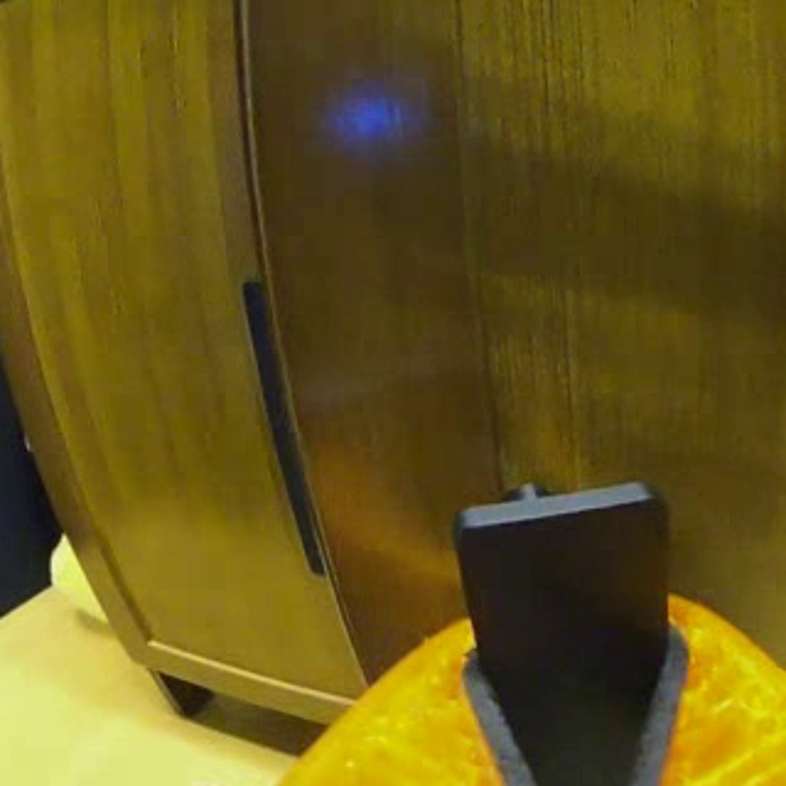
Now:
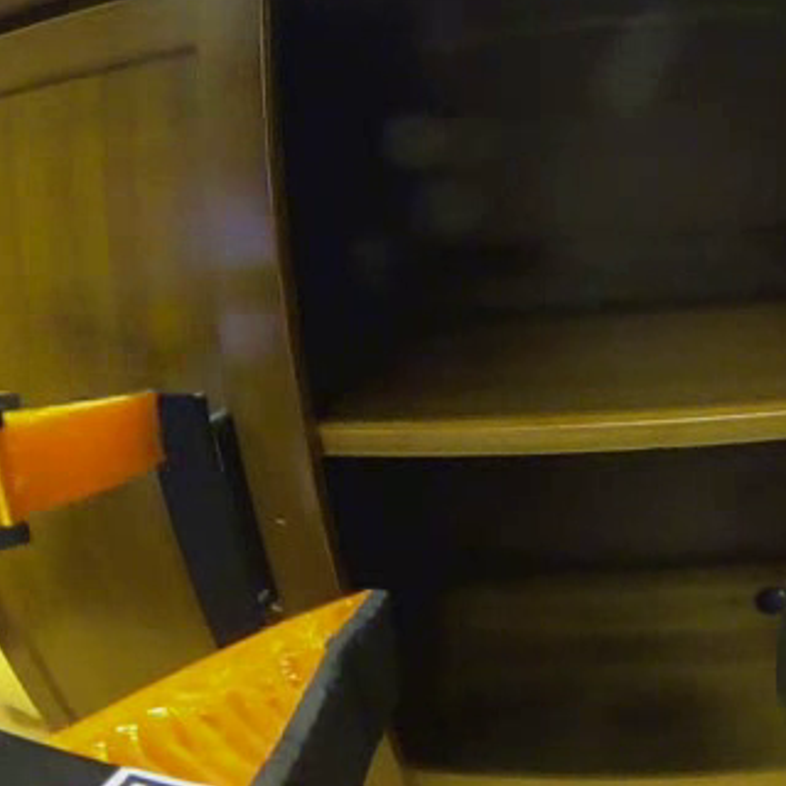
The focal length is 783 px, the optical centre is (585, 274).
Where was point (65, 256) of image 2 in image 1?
[157, 136]
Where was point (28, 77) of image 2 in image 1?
out of view
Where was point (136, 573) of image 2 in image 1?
[220, 472]
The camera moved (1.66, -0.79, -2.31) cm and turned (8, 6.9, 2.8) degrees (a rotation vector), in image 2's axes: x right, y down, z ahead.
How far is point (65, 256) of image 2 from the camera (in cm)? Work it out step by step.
In image 1: (157, 136)
Lens distortion: too large to triangulate
Estimated depth ≈ 29.9 cm
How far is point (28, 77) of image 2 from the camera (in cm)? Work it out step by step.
In image 1: out of view, so can't triangulate
Estimated depth ≈ 28.6 cm
